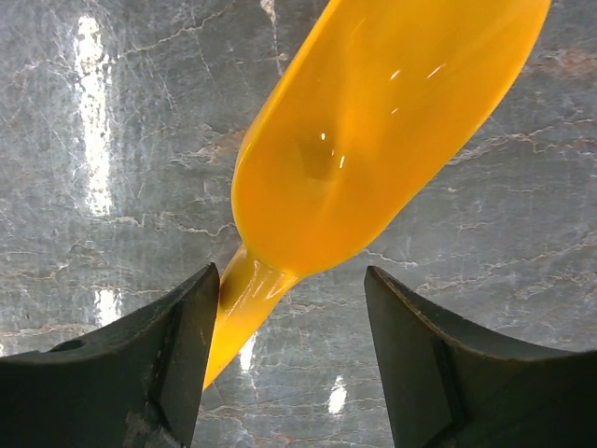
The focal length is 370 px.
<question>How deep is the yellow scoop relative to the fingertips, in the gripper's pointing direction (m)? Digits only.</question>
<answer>0.016</answer>
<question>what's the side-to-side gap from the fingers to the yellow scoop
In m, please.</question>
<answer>right: 0.029</answer>
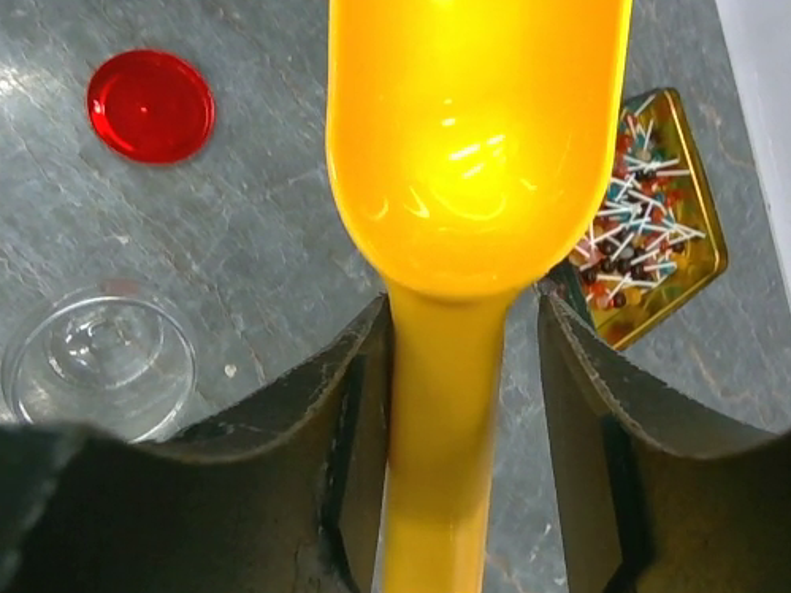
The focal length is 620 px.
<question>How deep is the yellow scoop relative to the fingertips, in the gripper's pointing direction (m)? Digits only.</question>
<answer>0.039</answer>
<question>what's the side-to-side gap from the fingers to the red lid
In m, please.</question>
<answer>left: 0.184</answer>
